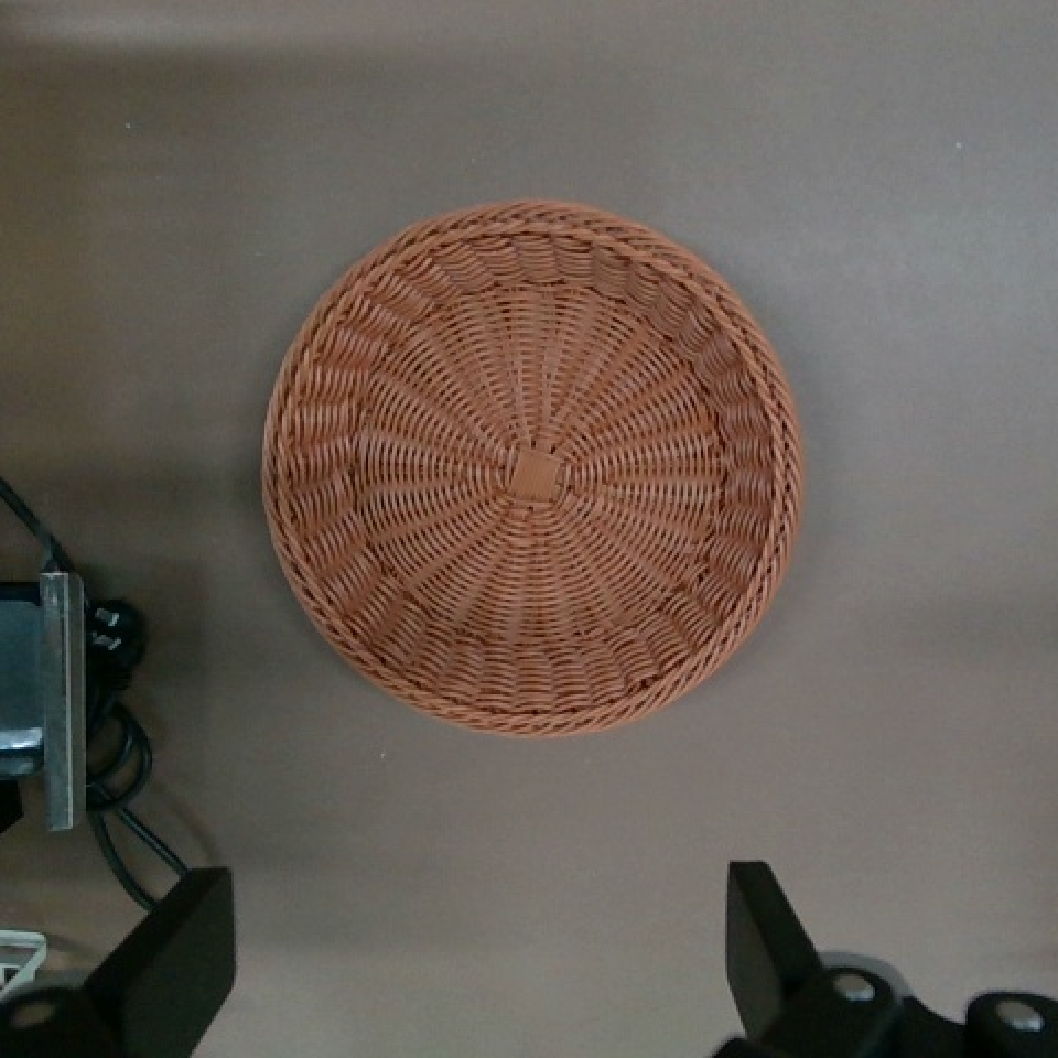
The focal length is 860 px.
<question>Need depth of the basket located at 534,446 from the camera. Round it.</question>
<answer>Around 50 cm</answer>
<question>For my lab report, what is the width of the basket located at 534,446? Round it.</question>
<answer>Around 29 cm</answer>
